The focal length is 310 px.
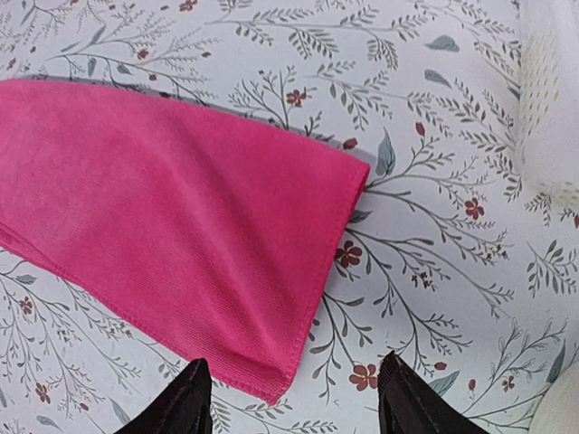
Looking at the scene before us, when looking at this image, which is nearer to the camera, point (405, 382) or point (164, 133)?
point (405, 382)

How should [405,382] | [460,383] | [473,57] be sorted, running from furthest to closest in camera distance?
1. [473,57]
2. [460,383]
3. [405,382]

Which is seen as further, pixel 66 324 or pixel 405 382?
pixel 66 324

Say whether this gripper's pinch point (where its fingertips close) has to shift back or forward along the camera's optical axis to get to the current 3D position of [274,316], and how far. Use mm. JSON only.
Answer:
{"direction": "forward", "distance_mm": 72}

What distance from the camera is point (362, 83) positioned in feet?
0.636

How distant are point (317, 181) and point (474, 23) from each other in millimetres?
211

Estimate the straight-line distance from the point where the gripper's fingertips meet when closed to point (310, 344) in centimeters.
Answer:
7.8

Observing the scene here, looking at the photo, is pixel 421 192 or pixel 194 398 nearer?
pixel 194 398

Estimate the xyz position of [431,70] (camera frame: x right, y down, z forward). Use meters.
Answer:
(0.103, -0.106, 0.194)

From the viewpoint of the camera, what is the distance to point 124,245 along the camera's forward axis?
0.577 feet

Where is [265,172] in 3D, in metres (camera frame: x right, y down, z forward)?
(-0.015, -0.025, 0.180)

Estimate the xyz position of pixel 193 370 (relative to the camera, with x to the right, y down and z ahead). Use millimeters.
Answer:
(-30, 47, 82)

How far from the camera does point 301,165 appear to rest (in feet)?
0.585

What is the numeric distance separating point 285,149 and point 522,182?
17.0cm

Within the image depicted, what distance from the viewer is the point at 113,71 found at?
207 millimetres

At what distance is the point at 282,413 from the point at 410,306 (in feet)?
0.331

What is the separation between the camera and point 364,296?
17.1 centimetres

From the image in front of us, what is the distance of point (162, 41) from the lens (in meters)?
0.209

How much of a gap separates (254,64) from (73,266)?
0.191 metres

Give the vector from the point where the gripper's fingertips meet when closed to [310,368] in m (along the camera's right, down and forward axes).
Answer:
(0.010, 0.037, 0.071)

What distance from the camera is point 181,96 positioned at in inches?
7.80

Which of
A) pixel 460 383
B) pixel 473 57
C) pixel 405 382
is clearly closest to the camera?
pixel 405 382

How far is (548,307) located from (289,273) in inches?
7.49

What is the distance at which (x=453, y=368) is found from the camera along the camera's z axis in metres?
0.160

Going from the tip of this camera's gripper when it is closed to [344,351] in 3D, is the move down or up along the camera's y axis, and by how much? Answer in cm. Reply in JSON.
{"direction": "down", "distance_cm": 2.7}

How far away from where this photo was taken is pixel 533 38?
0.151 metres

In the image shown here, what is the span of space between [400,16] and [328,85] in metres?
0.098
